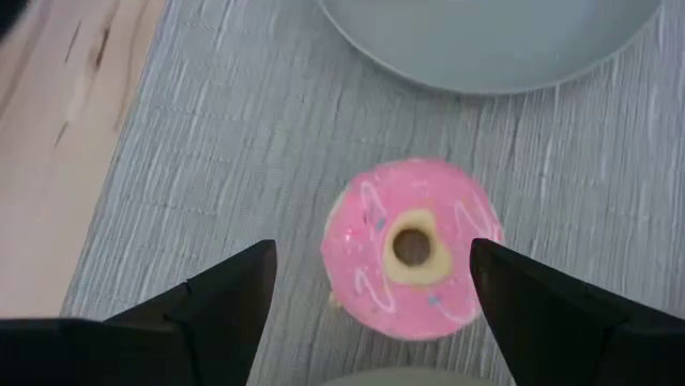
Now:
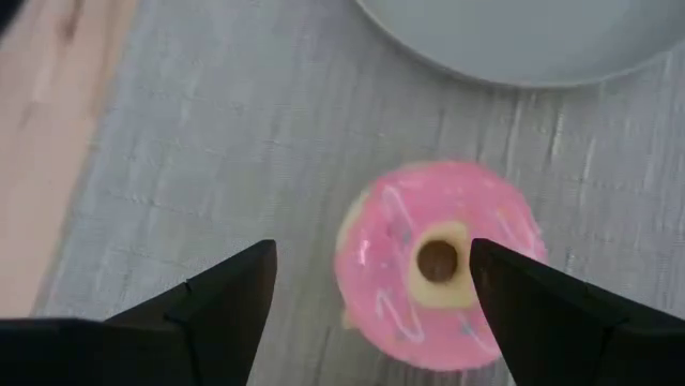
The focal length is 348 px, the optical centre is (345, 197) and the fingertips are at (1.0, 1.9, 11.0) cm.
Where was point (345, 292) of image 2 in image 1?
[330, 274]
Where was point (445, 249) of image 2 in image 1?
[420, 236]
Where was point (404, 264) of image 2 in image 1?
[378, 246]
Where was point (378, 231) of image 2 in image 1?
[356, 219]
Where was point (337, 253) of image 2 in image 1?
[324, 240]
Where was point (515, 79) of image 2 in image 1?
[477, 88]
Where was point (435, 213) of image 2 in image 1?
[406, 204]
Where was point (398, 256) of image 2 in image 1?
[374, 240]
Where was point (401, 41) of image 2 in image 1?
[377, 60]
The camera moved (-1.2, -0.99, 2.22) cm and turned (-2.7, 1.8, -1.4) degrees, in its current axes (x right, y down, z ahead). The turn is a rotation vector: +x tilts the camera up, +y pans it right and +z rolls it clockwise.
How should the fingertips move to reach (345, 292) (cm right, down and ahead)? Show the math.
Same point in image 1: (330, 274)
Lens distortion: small
Corrected for the turn = (330, 274) rotated by (2.7, -1.8, 1.4) degrees = (318, 257)
Disparity in y = 257 - 292 = -35 px
Pixels from centre = 257 - 197 = 60 px
Depth = (focal length * move down - pixels from centre * move ahead) / disparity = (348 * (-0.99) - 60 * 2.22) / (-35) = (-344.52 - 133.2) / (-35) = -477.72 / (-35) = 13.6 cm
Right of the camera = (x - centre x) * depth / focal length = (345 - 345) * 13.6 / 348 = 0.0 cm
Down from the camera = (y - centre y) * depth / focal length = (292 - 197) * 13.6 / 348 = 3.7 cm
From the fingertips = (right, down, depth) - fingertips = (0.0, 3.7, 13.6) - (1.0, 1.9, 11.0) = (-1.0, 1.8, 2.6) cm
Between the fingers? no
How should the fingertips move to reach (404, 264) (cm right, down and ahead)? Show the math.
Same point in image 1: (378, 246)
Lens distortion: small
Corrected for the turn = (378, 246) rotated by (2.7, -1.8, 1.4) degrees = (366, 230)
Disparity in x = 366 - 404 = -38 px
Pixels from centre = 366 - 345 = 21 px
Depth = (focal length * move right - pixels from centre * move ahead) / disparity = (348 * (-1.2) - 21 * 2.22) / (-38) = (-417.6 - 46.62) / (-38) = -464.22 / (-38) = 12.2 cm
Right of the camera = (x - centre x) * depth / focal length = (404 - 345) * 12.2 / 348 = 2.1 cm
Down from the camera = (y - centre y) * depth / focal length = (264 - 197) * 12.2 / 348 = 2.3 cm
From the fingertips = (right, down, depth) - fingertips = (2.1, 2.3, 12.2) - (1.0, 1.9, 11.0) = (1.1, 0.4, 1.2) cm
Between the fingers? maybe
